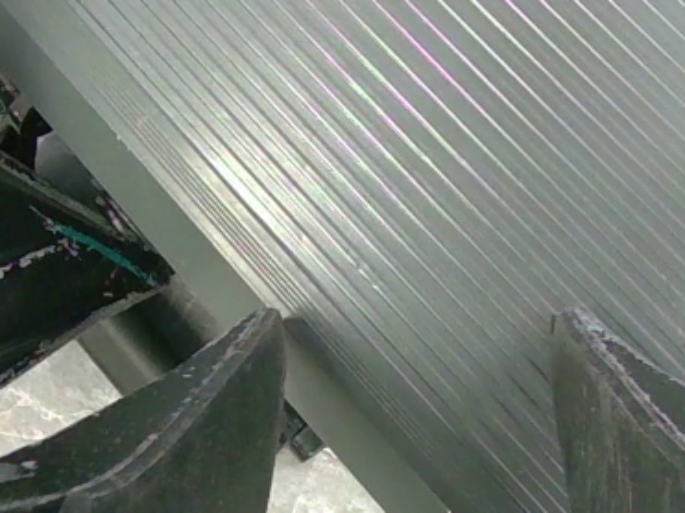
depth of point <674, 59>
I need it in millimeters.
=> 150 mm.
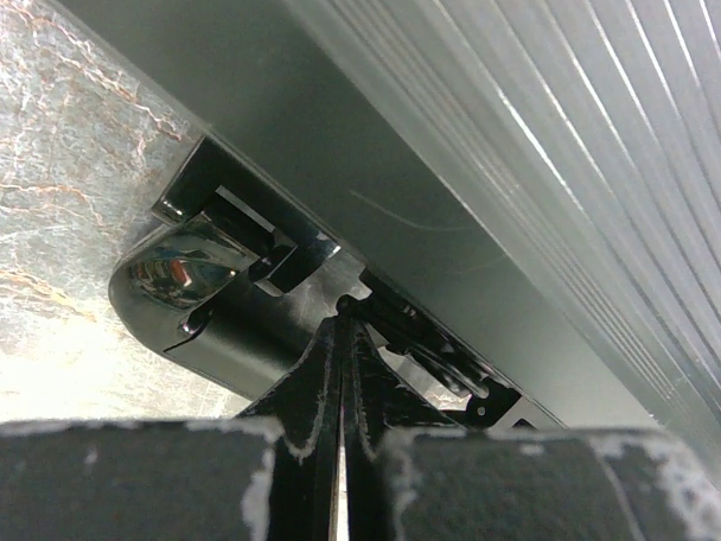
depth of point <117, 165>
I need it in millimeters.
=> 130 mm.
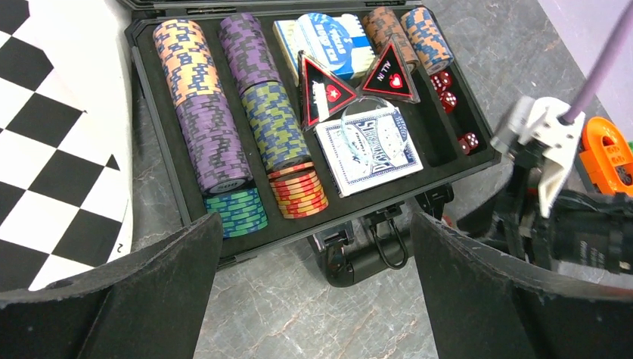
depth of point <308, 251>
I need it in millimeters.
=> 305 mm.
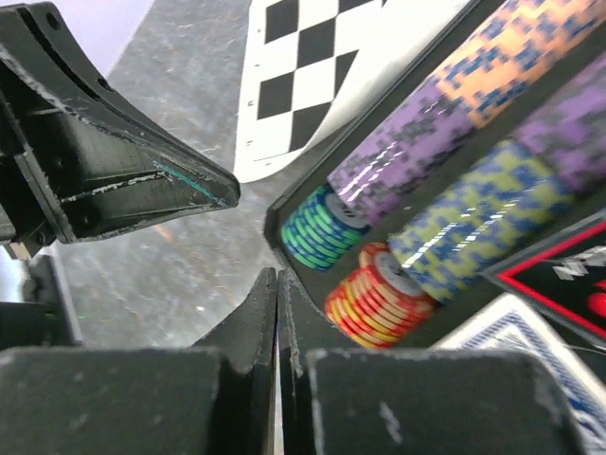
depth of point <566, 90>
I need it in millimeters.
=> 164 mm.
